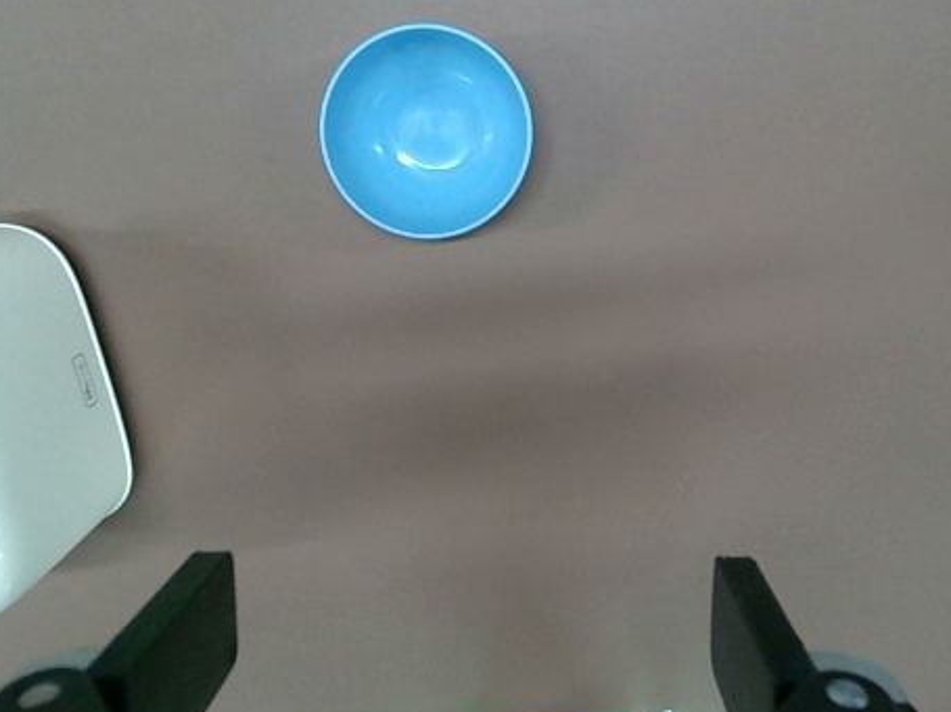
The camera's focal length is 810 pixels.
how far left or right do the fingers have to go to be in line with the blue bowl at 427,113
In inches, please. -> left: 2.3 inches
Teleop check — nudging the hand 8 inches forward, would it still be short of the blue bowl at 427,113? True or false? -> true
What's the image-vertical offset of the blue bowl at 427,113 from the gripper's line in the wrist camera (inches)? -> up: 5.2 inches
